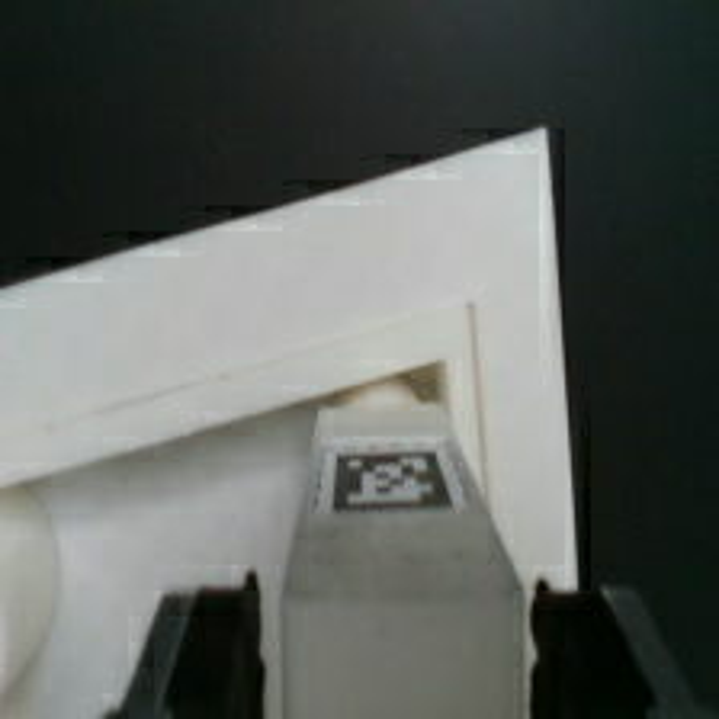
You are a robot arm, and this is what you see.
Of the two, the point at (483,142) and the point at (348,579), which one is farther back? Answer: point at (483,142)
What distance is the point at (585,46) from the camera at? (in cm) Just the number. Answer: 14.7
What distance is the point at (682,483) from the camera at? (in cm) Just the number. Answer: 15.8
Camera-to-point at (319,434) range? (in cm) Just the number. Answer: 11.3
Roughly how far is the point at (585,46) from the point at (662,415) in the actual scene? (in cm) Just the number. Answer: 6.7
